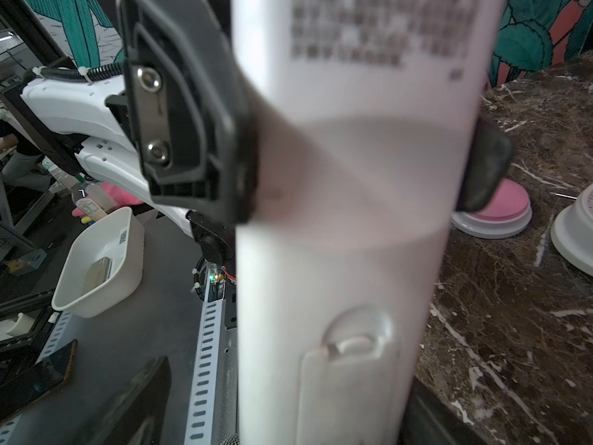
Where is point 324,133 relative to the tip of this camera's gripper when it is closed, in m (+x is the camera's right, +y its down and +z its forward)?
(0.016, -0.068, -0.047)

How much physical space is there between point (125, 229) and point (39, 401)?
13.44 inches

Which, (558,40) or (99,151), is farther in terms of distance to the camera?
(558,40)

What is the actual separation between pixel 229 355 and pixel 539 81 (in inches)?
28.67

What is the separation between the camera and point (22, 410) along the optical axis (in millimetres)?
365

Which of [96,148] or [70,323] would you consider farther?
[70,323]

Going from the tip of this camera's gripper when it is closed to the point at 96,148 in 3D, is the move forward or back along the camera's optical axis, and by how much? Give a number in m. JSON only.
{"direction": "forward", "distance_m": 0.167}

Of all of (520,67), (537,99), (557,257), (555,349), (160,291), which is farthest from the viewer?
(520,67)

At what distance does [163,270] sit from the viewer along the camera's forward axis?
0.49m

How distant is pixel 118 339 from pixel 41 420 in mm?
148

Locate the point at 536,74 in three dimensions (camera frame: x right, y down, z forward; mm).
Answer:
(467, -272, 556)

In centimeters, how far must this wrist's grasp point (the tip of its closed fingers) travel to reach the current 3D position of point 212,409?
28.9

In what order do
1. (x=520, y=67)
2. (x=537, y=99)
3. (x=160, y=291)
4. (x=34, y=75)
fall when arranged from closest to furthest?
(x=34, y=75) < (x=160, y=291) < (x=537, y=99) < (x=520, y=67)

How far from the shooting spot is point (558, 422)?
9.26 inches

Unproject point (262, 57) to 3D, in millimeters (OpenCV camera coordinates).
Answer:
(-6, -25, 41)

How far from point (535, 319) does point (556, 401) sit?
2.86 inches

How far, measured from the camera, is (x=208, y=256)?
351mm

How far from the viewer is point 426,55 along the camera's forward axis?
46 millimetres

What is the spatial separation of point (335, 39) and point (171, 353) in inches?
17.50

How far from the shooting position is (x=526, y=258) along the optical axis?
13.03 inches

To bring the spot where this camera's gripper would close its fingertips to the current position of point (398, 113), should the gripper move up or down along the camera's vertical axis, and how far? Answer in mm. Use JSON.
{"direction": "up", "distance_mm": 71}

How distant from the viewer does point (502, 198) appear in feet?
1.16

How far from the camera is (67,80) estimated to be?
224 mm

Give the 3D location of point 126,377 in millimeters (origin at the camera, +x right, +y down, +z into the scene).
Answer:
(-268, 229, 359)

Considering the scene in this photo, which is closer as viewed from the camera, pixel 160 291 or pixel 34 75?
pixel 34 75

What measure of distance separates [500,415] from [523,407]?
21 millimetres

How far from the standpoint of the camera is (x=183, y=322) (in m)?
0.40
